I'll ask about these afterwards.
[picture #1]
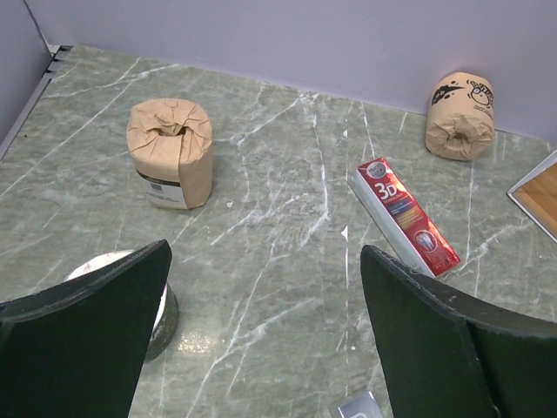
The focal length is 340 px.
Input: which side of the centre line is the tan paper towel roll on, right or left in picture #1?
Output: Right
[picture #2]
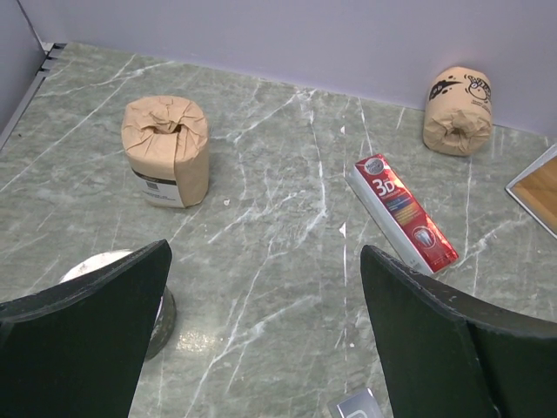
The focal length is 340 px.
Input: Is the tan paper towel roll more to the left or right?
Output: Right
